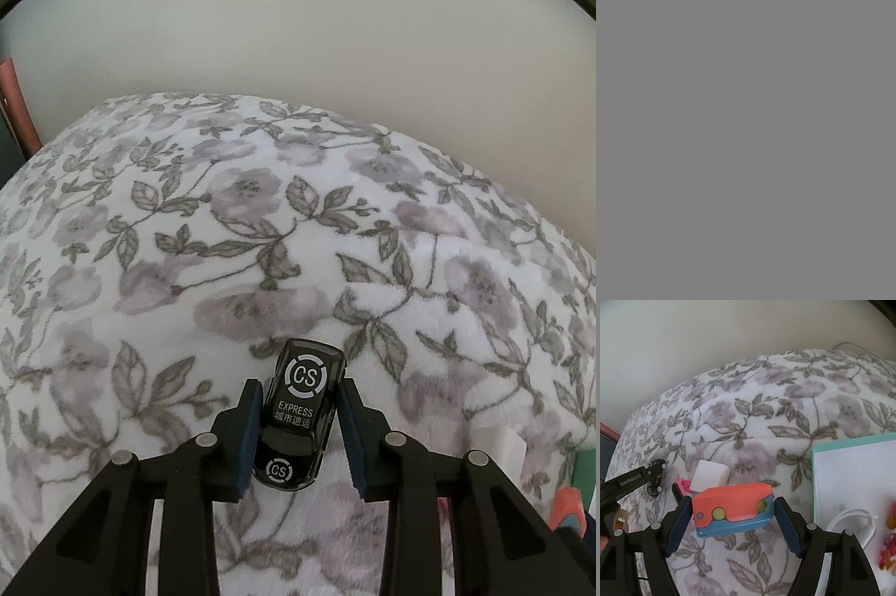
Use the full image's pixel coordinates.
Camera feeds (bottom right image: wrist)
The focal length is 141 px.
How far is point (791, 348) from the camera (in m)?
0.244
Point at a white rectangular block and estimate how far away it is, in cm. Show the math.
Pixel: (710, 474)
Opposite edges: (694, 473), (726, 483)
Apparent span = sqrt((726 - 694)**2 + (483 - 473)**2) = 34 px
True span ~ 4.2 cm
Depth = focal length * true span / apparent span = 141 * 4.2 / 34 = 17.4 cm
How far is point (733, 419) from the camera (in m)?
0.222
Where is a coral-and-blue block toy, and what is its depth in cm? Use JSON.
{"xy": [733, 510], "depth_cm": 10.7}
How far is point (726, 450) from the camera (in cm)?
19.1
